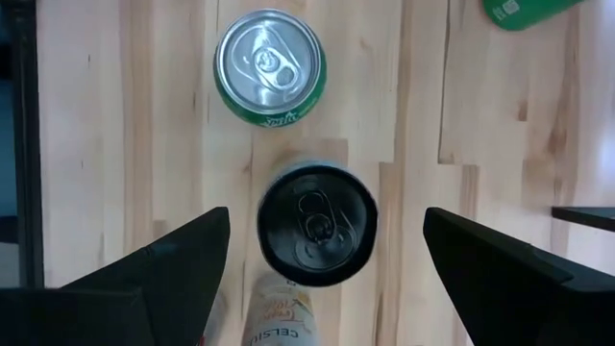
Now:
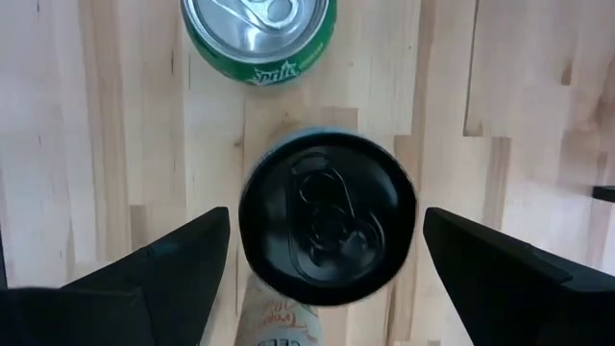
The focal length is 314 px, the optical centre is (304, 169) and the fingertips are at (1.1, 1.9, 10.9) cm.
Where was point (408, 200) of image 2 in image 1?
[373, 213]
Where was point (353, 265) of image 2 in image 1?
[334, 257]
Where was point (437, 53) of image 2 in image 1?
[414, 95]
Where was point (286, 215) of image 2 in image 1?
[289, 221]
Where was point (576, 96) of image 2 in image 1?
[531, 131]
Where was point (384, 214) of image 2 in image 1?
[357, 223]
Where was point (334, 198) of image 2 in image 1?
[321, 210]
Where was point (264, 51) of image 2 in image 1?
[273, 104]
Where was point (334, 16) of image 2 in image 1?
[324, 80]
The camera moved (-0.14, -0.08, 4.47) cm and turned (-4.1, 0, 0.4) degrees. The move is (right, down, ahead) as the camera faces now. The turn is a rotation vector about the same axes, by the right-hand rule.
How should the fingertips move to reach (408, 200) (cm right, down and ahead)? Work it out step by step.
Same point in image 1: (373, 213)
Lens distortion: small
With the camera's turn undone = (373, 213) rotated by (4.1, 0, -0.4) degrees = (373, 190)
Parallax in x = 373 - 408 = -35 px
Pixels from centre = 373 - 304 = 69 px
Depth = (focal length * move right - pixels from centre * move ahead) / parallax = (314 * (-0.14) - 69 * 4.47) / (-35) = (-43.96 - 308.43) / (-35) = -352.39 / (-35) = 10.1 cm
Right of the camera = (x - centre x) * depth / focal length = (408 - 304) * 10.1 / 314 = 3.3 cm
Down from the camera = (y - centre y) * depth / focal length = (200 - 169) * 10.1 / 314 = 1.0 cm
Offset = (right, down, depth) - fingertips = (3.3, 1.0, 10.1) - (1.1, 1.9, 10.9) = (2.2, -0.9, -0.8) cm
If I closed now, would that point be between the fingertips? maybe
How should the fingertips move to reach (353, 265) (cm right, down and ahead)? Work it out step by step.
Same point in image 1: (334, 257)
Lens distortion: small
With the camera's turn undone = (334, 257) rotated by (4.1, 0, -0.4) degrees = (334, 233)
Parallax in y = 233 - 265 = -32 px
Pixels from centre = 233 - 169 = 64 px
Depth = (focal length * move down - pixels from centre * move ahead) / parallax = (314 * (-0.08) - 64 * 4.47) / (-32) = (-25.12 - 286.08) / (-32) = -311.2 / (-32) = 9.7 cm
Right of the camera = (x - centre x) * depth / focal length = (353 - 304) * 9.7 / 314 = 1.5 cm
Down from the camera = (y - centre y) * depth / focal length = (265 - 169) * 9.7 / 314 = 3.0 cm
Offset = (right, down, depth) - fingertips = (1.5, 3.0, 9.7) - (1.1, 1.9, 10.9) = (0.4, 1.1, -1.2) cm
If I closed now, would that point be between the fingertips? yes
